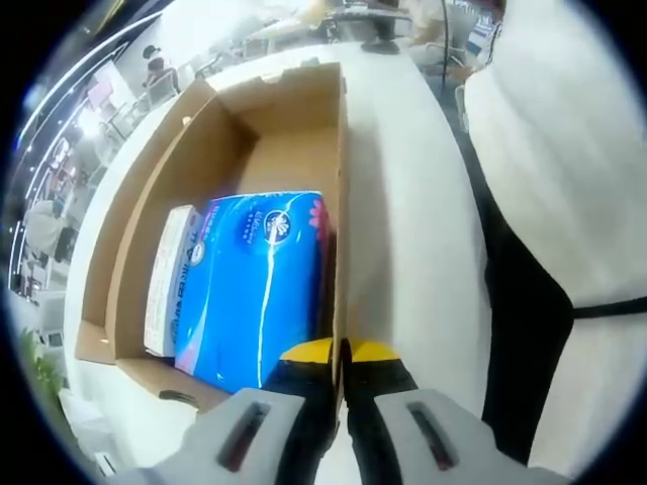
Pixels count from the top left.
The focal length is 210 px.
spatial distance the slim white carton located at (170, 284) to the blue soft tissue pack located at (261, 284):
7.5cm
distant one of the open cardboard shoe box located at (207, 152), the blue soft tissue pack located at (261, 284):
The open cardboard shoe box
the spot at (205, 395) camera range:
7.9cm
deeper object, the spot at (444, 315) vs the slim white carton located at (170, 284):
The spot at (444, 315)
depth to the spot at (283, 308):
11.0cm
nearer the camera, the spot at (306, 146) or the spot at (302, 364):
The spot at (302, 364)
